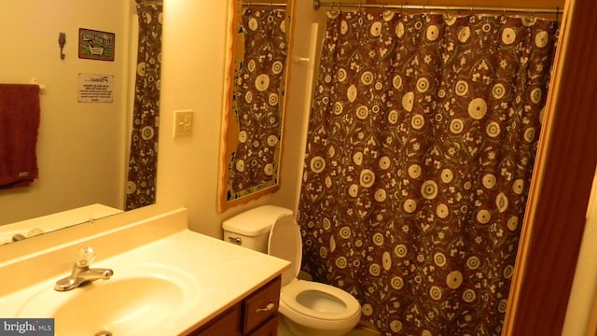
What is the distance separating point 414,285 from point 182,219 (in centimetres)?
139

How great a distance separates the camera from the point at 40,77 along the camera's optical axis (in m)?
1.22

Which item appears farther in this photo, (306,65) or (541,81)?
(306,65)

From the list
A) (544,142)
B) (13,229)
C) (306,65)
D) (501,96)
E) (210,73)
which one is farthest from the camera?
(306,65)

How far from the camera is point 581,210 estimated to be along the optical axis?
35 centimetres

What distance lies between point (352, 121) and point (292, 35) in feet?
1.88

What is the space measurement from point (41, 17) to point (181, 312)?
883 mm

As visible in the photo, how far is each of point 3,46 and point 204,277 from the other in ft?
2.78

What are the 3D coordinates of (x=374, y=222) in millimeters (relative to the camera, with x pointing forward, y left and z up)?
(2525, -435, -312)

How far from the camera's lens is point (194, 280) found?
4.54 feet

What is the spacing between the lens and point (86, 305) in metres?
1.26

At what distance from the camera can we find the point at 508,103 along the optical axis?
2137mm

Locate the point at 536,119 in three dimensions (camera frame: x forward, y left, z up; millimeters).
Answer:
(2107, -1137, 229)

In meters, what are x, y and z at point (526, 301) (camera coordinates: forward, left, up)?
(0.38, -0.20, -0.12)

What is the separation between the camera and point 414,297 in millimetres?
2480

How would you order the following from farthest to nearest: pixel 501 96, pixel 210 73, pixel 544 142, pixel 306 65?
pixel 306 65, pixel 501 96, pixel 210 73, pixel 544 142

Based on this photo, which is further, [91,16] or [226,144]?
[226,144]

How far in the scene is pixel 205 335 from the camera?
124cm

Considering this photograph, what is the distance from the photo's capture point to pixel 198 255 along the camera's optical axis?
1.58m

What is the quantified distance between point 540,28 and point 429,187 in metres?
0.91

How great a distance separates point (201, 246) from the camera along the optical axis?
5.42 feet

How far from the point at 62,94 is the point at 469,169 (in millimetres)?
1839

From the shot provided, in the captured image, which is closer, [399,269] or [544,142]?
[544,142]
